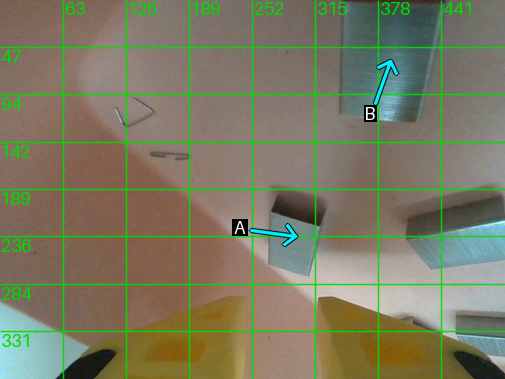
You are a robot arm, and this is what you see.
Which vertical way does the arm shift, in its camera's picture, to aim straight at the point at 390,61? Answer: up
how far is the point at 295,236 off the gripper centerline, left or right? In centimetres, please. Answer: 0.3 right
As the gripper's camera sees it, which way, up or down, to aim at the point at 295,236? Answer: up
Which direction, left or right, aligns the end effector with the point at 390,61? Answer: right
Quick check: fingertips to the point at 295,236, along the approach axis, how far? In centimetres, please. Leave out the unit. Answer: 1.0
